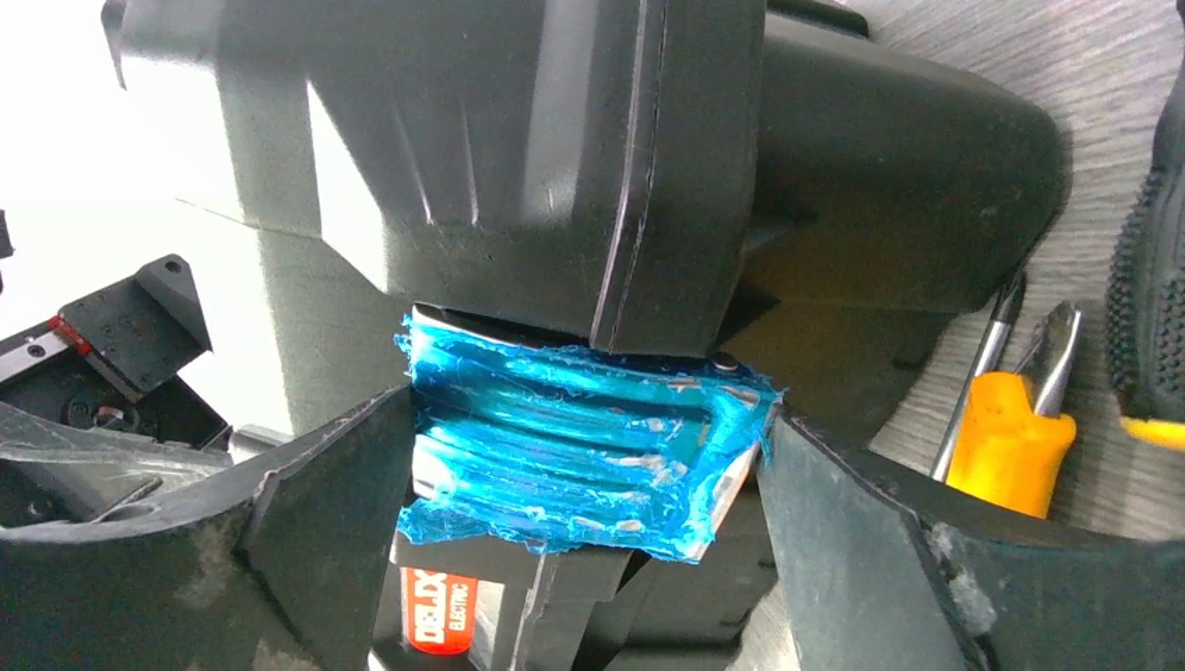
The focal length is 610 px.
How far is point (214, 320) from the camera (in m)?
0.163
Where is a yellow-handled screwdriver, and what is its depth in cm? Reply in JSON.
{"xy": [999, 455], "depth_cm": 12.8}
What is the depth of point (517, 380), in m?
0.134
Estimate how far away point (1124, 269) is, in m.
0.105
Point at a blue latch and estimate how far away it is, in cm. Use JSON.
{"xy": [559, 475], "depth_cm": 14.5}
